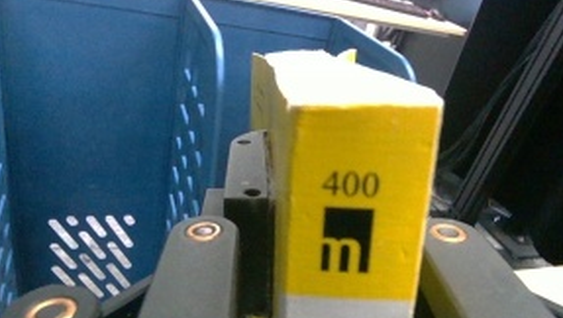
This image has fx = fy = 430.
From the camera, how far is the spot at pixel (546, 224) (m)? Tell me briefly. 1.45 metres, roughly.
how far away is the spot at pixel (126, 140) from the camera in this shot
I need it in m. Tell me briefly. Looks like 0.23 metres.
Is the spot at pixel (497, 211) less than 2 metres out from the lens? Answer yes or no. yes
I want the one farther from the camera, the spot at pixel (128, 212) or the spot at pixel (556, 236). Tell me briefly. The spot at pixel (556, 236) is farther.
